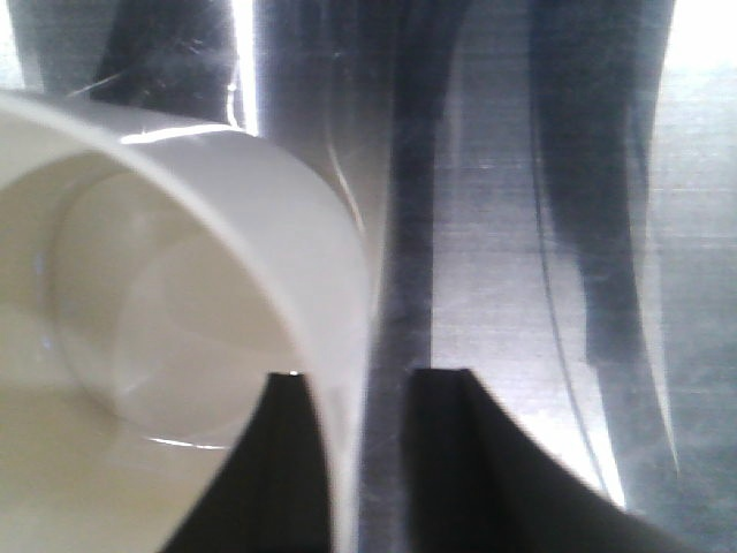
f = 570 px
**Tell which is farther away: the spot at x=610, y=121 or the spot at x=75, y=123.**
The spot at x=610, y=121, I'd say.

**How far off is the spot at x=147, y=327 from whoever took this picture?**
20.2 cm.

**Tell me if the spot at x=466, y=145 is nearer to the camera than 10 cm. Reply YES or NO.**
NO

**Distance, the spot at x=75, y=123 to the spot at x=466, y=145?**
That's roughly 11.4 cm.

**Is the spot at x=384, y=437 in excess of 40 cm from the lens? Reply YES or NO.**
NO

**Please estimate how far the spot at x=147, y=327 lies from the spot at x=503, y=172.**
About 13.3 cm.

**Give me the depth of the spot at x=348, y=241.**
Somewhere near 18.8 cm.

